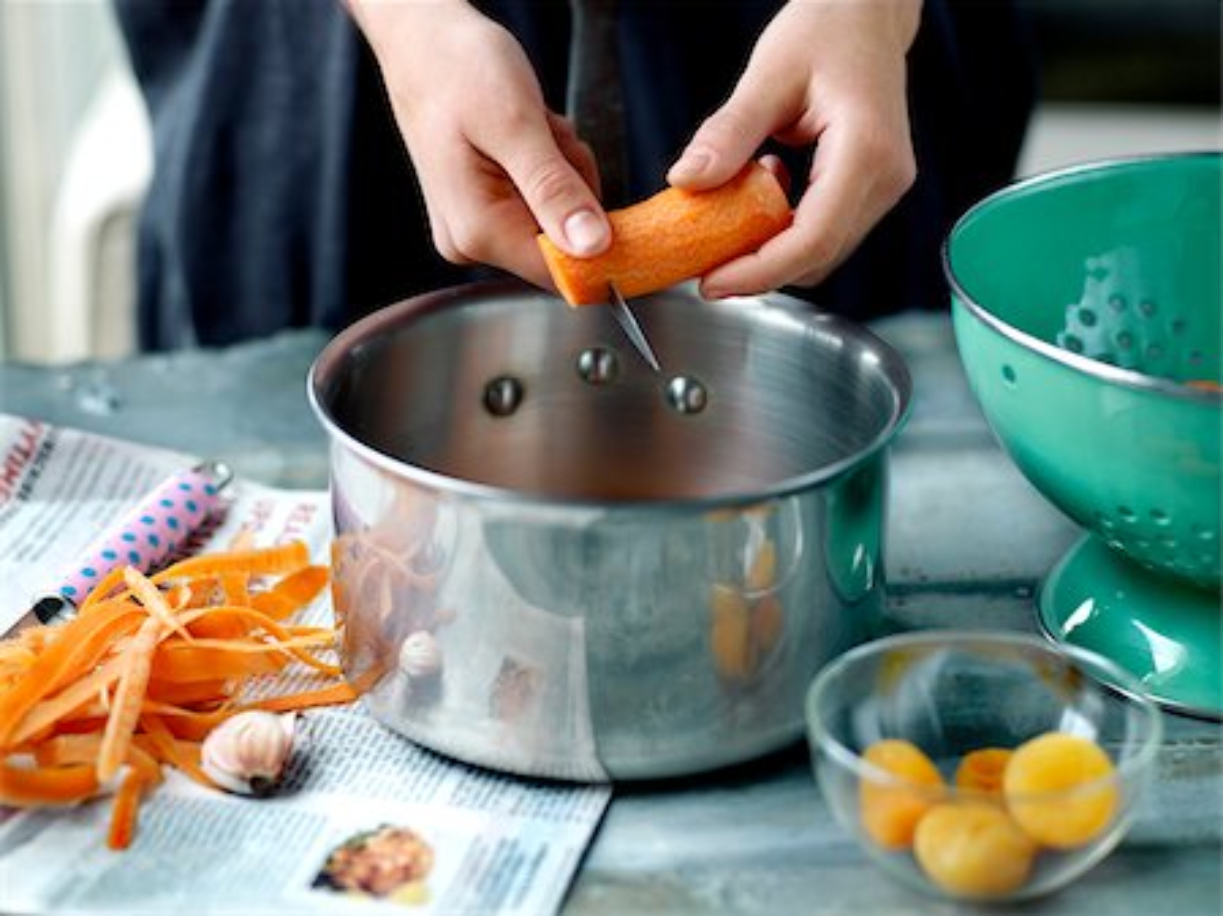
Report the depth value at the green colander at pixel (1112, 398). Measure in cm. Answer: 104.7 centimeters.
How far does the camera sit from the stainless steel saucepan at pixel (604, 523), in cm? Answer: 100.6 centimeters.
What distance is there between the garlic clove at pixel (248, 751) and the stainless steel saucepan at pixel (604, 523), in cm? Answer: 14.7 centimeters.
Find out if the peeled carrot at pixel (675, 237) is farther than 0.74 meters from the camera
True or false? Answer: True.
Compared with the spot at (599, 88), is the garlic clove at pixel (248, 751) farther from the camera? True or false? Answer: False.
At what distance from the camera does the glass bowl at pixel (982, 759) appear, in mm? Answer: 1026 millimeters.
